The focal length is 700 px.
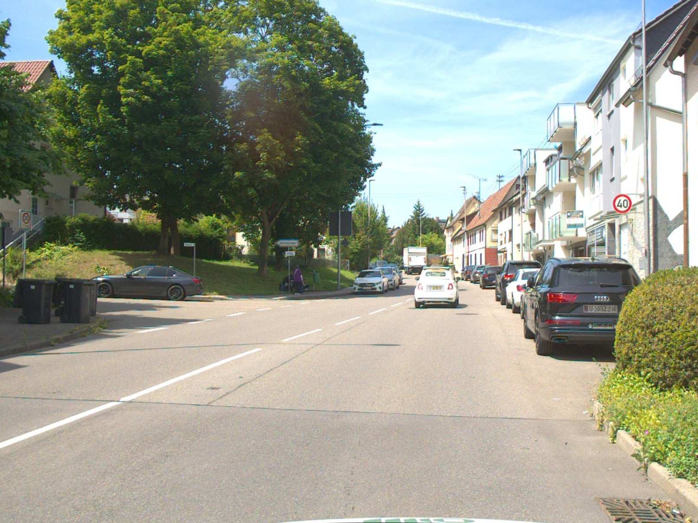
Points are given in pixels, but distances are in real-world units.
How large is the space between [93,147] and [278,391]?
99.1 feet

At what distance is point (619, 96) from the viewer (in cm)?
2640

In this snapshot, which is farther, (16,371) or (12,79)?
(12,79)

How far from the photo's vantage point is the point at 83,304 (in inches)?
705

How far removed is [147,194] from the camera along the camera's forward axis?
1773 inches

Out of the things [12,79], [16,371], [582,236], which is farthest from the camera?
[582,236]

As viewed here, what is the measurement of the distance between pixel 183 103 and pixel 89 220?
9327mm

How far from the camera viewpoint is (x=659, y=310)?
21.8 feet

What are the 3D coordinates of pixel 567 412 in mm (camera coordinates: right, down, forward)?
(2348, 1552, 7492)

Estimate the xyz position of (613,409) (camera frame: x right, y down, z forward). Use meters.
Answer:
(2.50, 1.34, 6.58)

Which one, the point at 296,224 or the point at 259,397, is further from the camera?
the point at 296,224

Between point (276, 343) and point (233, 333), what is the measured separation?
8.41 ft

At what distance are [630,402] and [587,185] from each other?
28.5m

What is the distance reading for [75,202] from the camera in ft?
141

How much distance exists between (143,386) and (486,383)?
176 inches

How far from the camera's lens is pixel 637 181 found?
23.7m

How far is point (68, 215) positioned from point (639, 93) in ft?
114

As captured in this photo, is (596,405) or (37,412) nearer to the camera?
(596,405)

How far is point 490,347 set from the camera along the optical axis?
13.4 meters

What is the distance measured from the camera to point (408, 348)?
13.3m

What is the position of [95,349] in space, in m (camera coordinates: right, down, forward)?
(-4.71, 1.56, 13.35)

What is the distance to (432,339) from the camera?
15.0 m

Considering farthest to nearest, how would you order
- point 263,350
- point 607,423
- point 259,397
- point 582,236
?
point 582,236, point 263,350, point 259,397, point 607,423
